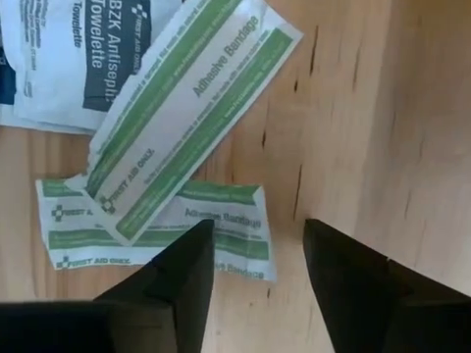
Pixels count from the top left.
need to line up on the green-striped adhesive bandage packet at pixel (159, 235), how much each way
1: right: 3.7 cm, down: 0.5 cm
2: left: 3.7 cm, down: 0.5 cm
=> 2
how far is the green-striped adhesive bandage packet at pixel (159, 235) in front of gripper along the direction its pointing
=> 0.5 cm.
